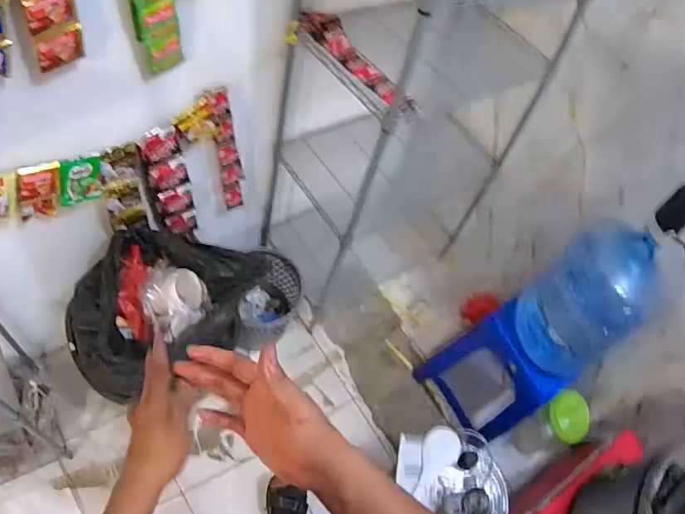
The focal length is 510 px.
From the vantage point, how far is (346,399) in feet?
5.12

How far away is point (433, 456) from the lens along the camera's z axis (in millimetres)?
1208

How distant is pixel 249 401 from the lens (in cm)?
42.8

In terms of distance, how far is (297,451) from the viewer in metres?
0.41

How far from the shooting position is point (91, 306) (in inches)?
38.00

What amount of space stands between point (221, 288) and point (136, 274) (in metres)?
0.21

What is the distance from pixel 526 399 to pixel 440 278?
0.63m

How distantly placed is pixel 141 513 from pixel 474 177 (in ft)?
4.83

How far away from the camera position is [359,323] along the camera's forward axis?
1.72 metres

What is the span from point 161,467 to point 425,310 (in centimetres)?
142.3

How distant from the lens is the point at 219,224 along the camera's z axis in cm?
144.5

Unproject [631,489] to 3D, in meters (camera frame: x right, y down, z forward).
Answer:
(0.685, 0.493, 0.927)

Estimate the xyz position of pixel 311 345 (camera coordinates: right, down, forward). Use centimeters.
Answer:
(-9.9, 28.7, 164.3)

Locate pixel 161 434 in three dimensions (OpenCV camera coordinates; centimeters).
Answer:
(-17.6, 17.9, 46.3)

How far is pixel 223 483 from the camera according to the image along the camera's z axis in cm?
133.1

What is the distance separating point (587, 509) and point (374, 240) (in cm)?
110.9

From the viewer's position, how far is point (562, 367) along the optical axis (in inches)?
49.54
